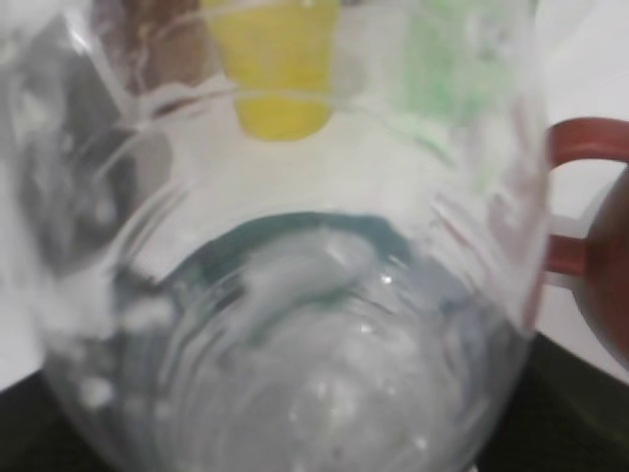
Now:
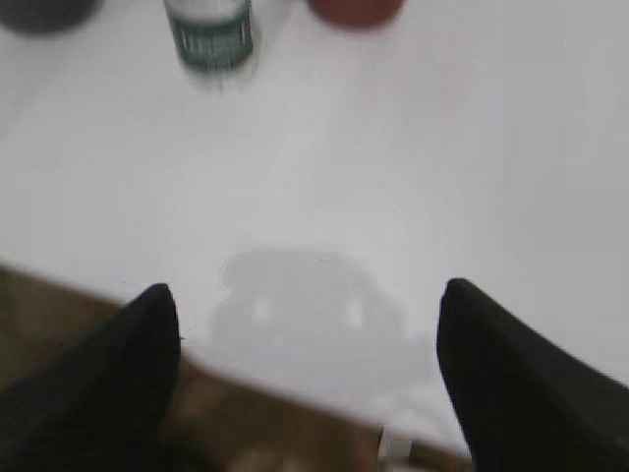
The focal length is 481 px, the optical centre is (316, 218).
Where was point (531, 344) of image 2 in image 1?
on the gripper
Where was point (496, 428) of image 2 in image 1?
on the gripper
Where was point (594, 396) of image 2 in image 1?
on the gripper
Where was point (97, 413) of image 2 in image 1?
on the gripper
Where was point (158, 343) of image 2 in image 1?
on the gripper
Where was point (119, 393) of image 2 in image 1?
on the gripper
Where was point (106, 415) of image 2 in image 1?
on the gripper
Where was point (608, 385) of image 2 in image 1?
on the gripper
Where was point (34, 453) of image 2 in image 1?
on the gripper
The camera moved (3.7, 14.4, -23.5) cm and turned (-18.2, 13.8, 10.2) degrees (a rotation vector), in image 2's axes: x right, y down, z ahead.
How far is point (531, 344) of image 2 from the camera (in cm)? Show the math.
Same point in image 1: it moves with the camera, so can't triangulate
Depth by eye ≈ 8.7 cm
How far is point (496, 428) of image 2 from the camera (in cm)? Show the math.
Same point in image 1: it moves with the camera, so can't triangulate
Depth by eye ≈ 9.0 cm
